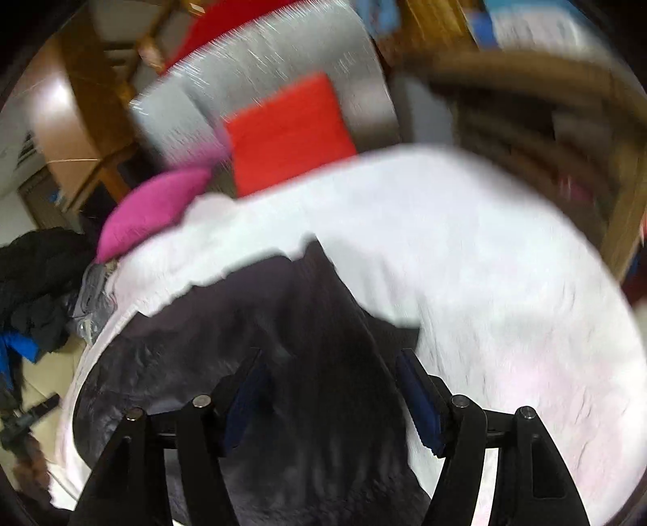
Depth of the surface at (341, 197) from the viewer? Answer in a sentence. The depth at the surface at (341, 197) is 45.8 cm.
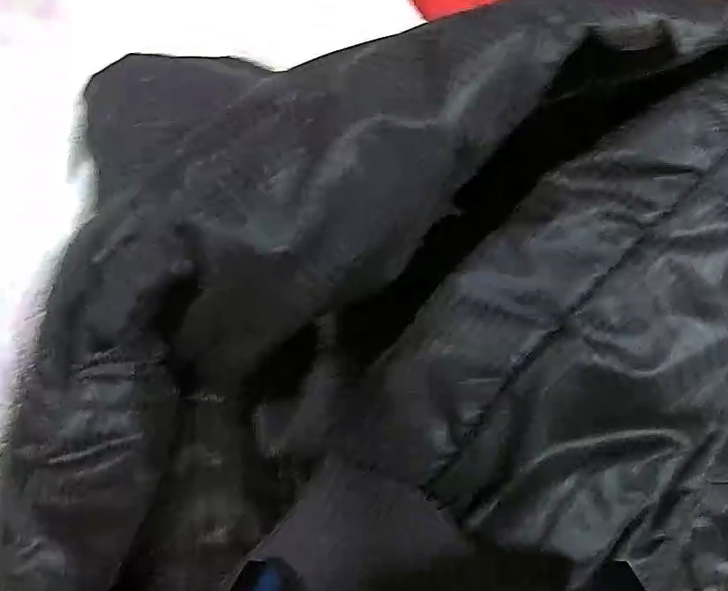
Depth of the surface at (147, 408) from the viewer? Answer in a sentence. The depth at the surface at (147, 408) is 11.5 cm.
